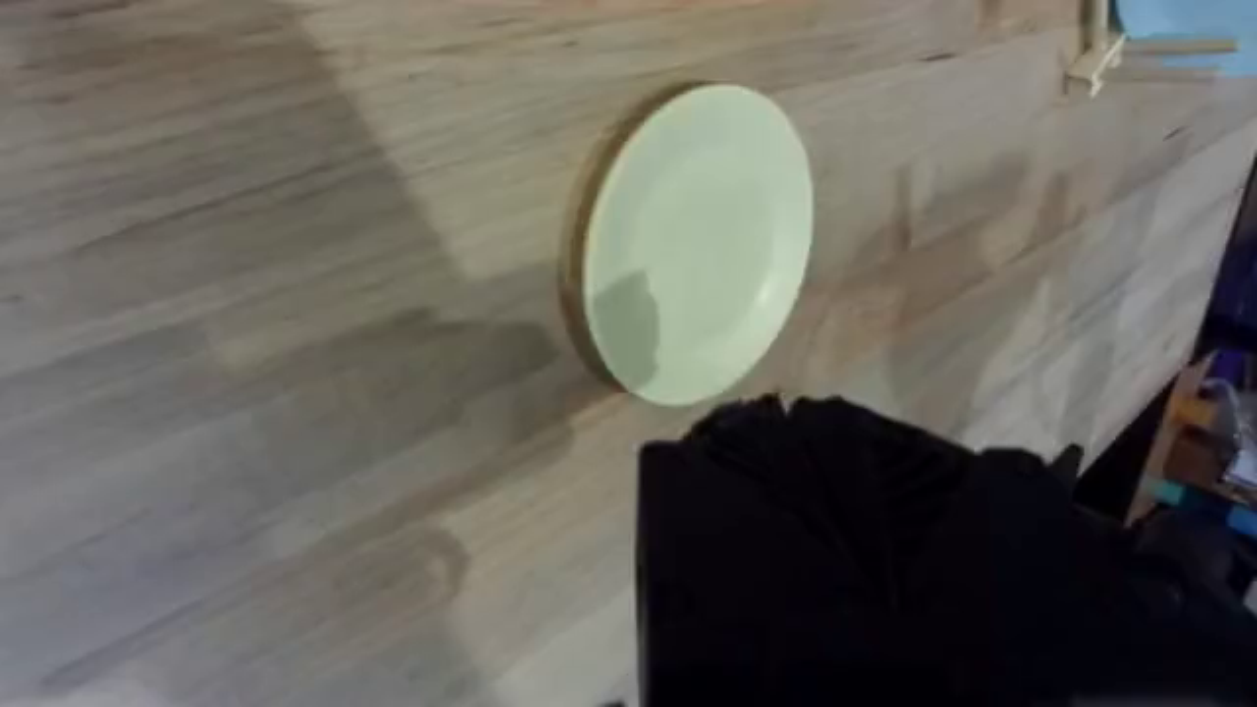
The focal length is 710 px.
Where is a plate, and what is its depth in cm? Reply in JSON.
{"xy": [692, 240], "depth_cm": 25.5}
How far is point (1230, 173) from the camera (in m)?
0.76
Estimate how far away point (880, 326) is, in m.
0.37
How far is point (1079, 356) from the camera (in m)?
0.61
